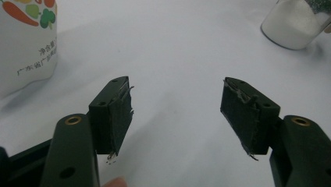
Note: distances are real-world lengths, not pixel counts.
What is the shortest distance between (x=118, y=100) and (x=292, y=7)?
28.4 cm

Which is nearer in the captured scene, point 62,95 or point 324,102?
point 62,95

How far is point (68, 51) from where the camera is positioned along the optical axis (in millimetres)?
175

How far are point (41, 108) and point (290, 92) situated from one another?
0.872ft

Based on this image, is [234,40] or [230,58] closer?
[230,58]

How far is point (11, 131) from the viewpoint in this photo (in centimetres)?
12.1

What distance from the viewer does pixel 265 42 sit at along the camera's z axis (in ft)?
0.886

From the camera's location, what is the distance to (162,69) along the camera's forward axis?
187 millimetres

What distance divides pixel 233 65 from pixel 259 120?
0.158 meters

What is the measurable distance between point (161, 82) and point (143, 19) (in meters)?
0.116

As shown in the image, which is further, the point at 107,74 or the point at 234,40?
the point at 234,40

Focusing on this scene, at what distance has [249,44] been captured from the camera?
25.6 centimetres

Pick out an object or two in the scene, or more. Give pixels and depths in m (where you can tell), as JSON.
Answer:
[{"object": "blue-and-white milk pouch", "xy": [27, 40], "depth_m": 0.119}, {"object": "glass jar", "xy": [293, 23]}]

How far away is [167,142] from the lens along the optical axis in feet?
0.458

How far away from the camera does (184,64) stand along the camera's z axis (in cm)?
20.0

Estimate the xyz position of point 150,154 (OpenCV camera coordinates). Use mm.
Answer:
(-11, 47, 131)

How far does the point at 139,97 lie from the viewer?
16.0 centimetres

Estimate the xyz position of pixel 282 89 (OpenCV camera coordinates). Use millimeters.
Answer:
(145, -5, 208)
